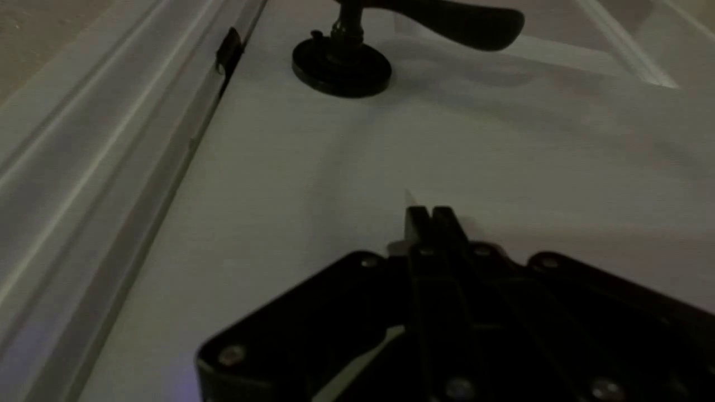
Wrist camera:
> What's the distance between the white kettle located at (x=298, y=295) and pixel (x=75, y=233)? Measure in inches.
I'd need a view that shows the white kettle, and this one doesn't.
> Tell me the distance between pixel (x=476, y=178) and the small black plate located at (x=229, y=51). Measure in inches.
6.6 in.
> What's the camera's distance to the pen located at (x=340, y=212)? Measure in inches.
No pen in view, so I can't say.
